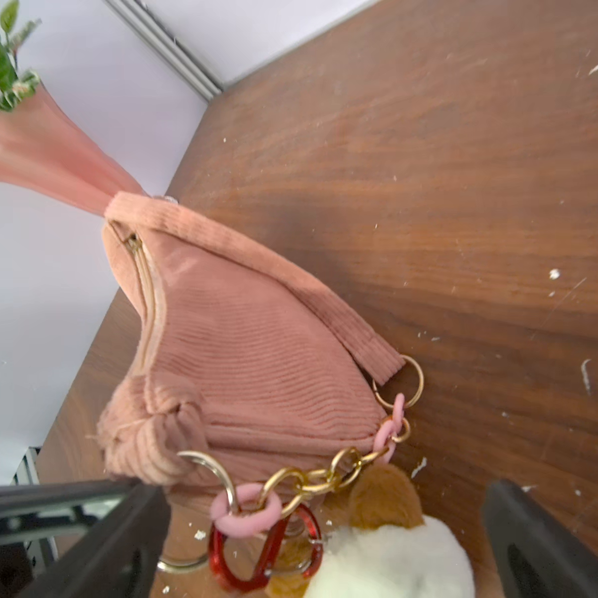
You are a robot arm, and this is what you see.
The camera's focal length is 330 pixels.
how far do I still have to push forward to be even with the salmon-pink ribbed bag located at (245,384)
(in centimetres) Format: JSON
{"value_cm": 6.4}
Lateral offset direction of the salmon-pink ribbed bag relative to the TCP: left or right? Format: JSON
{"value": "left"}
